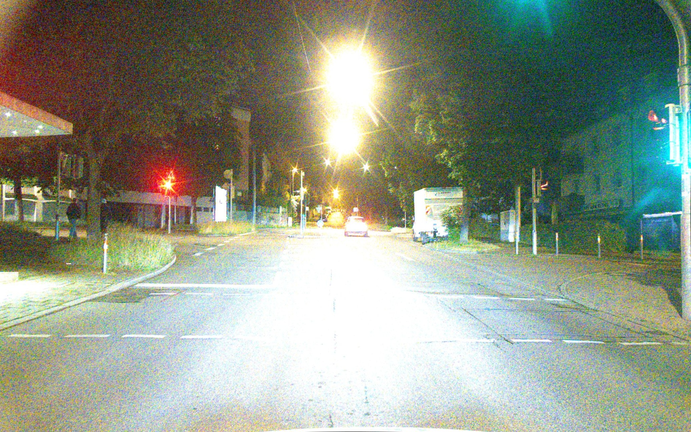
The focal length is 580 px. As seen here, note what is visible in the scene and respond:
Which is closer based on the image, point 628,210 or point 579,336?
point 579,336

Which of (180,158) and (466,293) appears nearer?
(466,293)

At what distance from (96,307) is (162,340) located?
304 centimetres

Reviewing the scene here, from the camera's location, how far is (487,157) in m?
26.2

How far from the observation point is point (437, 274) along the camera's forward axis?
15.9 m

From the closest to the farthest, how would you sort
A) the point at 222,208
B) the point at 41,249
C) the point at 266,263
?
the point at 266,263 < the point at 41,249 < the point at 222,208

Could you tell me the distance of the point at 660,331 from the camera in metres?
8.18

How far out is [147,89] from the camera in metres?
18.4

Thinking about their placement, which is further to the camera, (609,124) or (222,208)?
(222,208)

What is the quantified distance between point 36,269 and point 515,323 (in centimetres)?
1173

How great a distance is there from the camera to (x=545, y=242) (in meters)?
29.1

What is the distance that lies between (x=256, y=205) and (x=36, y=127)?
57.8 m

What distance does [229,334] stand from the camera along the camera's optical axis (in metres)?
7.51

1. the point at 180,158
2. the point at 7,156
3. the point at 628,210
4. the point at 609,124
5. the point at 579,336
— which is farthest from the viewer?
the point at 180,158

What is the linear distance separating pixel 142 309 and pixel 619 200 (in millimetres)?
35430

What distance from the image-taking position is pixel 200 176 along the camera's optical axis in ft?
160

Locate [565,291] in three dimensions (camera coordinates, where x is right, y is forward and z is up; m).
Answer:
(4.58, 12.41, -1.60)

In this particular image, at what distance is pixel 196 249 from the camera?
24.0m

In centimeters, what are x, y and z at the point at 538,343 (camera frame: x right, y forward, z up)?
(232, 720, -155)

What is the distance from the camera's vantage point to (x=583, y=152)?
4438 cm

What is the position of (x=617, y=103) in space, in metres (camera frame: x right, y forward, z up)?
(20.25, 44.17, 7.89)

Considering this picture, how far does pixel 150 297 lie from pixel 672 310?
9.11 meters

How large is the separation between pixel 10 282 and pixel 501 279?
438 inches
